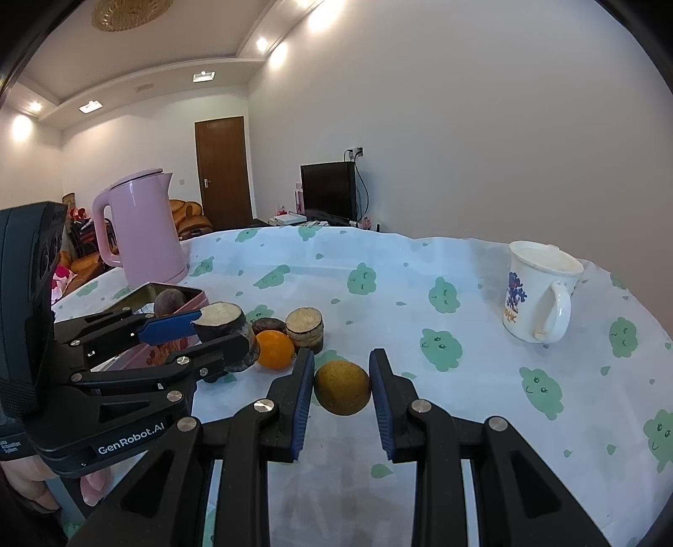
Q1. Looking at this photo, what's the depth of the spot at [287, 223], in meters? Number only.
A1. 2.253

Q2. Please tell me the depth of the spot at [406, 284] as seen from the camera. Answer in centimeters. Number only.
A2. 36.5

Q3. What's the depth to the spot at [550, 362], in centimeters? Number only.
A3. 20.1

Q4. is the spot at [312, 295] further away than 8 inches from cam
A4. yes

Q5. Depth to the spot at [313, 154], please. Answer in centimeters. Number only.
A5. 223.6

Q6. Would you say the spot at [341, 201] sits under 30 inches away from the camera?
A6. no

